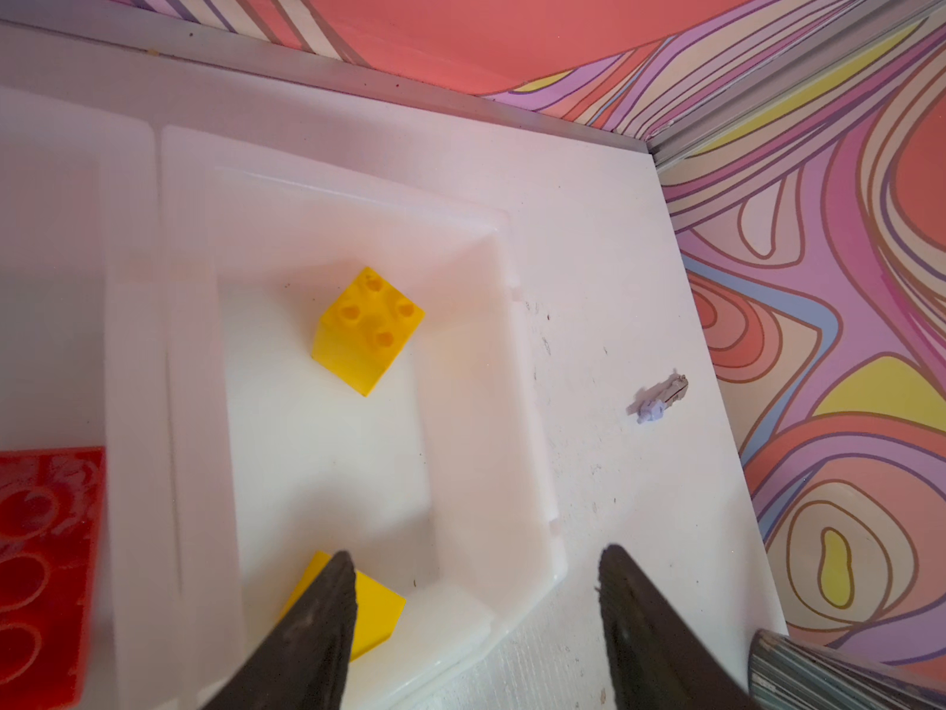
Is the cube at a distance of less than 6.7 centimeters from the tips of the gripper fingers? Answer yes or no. no
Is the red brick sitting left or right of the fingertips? left
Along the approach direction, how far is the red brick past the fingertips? ~0.6 centimeters
